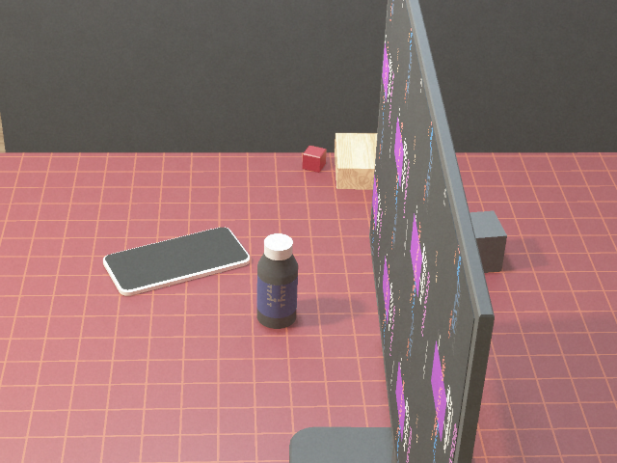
Tell me which of the block at column 355, row 160 and the bottle at column 277, row 283 sits nearer to the lens.
(a) the bottle
(b) the block
=> (a)
please estimate depth for the cube at column 314, row 158
(a) 155cm
(b) 104cm
=> (a)
What distance is the phone at column 175, row 260 from the camera at?
(a) 208cm
(b) 138cm
=> (b)
Estimate the camera's range to the spot at column 412, row 118.
(a) 89cm
(b) 51cm
=> (a)
Depth estimate for the spot at column 426, row 11, please.
(a) 350cm
(b) 182cm
=> (b)
how far is it the phone at column 175, row 260 to the cube at column 314, row 158
(a) 13cm
(b) 54cm
(c) 27cm
=> (c)
how far between the bottle at column 277, row 283 and the spot at column 124, row 257
(a) 22cm
(b) 8cm
(c) 13cm
(d) 36cm
=> (a)
